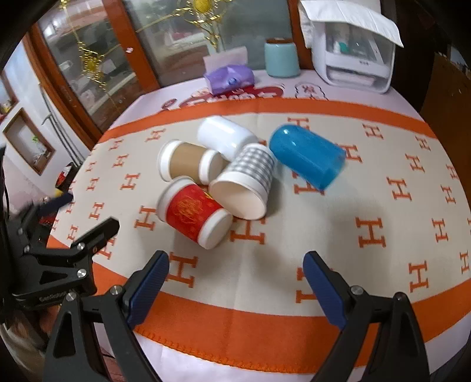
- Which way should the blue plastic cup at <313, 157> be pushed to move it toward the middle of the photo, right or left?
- left
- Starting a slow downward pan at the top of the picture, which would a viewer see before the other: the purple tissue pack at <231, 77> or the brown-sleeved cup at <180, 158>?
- the purple tissue pack
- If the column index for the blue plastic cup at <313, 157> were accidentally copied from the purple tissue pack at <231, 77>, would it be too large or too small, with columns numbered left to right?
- too small
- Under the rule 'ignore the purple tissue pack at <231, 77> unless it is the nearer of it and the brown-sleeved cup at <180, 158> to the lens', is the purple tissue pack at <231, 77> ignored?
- yes
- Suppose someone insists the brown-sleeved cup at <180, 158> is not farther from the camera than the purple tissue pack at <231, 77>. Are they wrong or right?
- right
